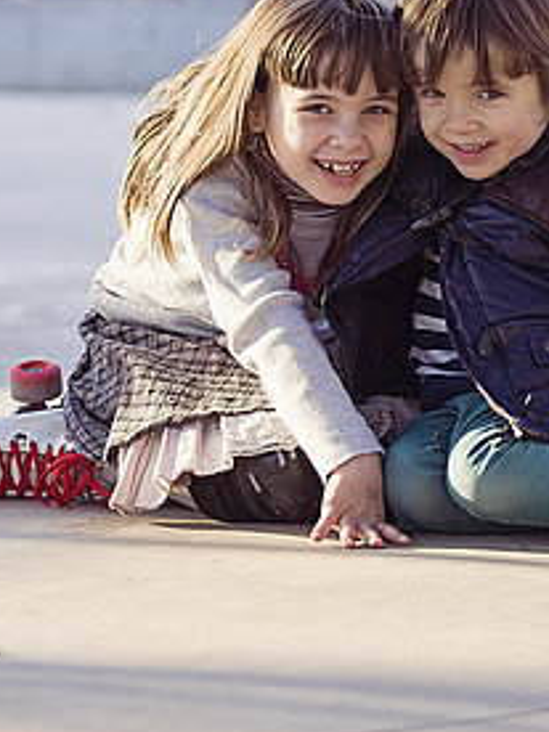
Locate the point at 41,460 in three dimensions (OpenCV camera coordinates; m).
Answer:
(-0.39, 0.16, 4.14)

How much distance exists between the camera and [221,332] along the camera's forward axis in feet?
12.9

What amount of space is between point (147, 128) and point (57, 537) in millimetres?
721

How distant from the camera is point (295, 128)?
3.76m

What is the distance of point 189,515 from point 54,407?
2.44ft

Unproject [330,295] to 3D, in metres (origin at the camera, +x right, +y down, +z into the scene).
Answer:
(0.09, -0.11, 3.88)

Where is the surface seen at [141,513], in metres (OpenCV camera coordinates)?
(-0.22, 0.24, 4.05)

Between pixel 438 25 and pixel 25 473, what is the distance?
3.53 feet

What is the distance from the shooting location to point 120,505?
3.95 m

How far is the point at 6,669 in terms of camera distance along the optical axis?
2953mm

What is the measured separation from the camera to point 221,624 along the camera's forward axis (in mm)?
3186

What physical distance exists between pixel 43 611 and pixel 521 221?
3.24 feet

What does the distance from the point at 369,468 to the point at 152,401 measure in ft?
1.38

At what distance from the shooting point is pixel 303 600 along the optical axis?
3.33m

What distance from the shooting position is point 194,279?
12.7 feet

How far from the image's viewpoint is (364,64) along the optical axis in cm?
373

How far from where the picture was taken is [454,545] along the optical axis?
3.75 metres

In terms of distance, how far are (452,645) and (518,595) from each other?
1.05 ft
